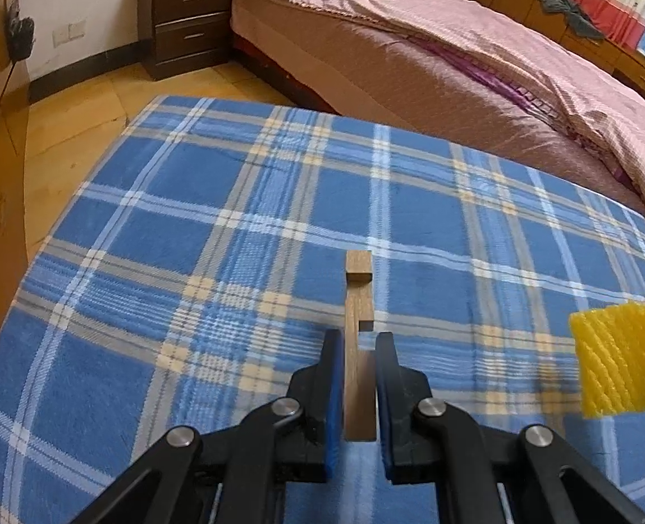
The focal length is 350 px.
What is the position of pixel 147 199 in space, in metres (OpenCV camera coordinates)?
(-0.107, -0.037, 0.188)

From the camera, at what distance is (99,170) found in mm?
197

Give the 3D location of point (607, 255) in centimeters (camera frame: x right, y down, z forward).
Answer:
(24.5, -0.4, 22.4)

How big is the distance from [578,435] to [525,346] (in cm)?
6.3

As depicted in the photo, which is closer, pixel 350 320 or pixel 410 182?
pixel 350 320

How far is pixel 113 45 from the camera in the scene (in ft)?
4.14

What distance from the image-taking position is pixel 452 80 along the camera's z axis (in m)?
0.74

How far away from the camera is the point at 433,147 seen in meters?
0.26

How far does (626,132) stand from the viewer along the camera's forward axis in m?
0.51

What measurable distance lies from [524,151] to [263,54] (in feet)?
3.69

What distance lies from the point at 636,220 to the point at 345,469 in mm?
415

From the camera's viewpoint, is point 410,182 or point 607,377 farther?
point 410,182

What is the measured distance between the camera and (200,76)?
4.530 ft

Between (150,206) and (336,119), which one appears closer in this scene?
(150,206)

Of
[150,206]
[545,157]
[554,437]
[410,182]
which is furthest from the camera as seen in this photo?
[545,157]

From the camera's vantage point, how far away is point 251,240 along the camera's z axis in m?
0.18

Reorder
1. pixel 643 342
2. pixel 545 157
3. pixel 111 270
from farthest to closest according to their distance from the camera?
pixel 545 157 > pixel 111 270 > pixel 643 342

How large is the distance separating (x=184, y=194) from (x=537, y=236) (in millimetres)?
245

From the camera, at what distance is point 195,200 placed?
0.19 m

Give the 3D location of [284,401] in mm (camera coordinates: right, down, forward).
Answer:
(-10, 35, 82)

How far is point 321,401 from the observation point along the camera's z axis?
83 mm

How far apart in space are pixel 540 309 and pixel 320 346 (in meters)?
0.14

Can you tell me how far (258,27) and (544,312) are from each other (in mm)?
1479
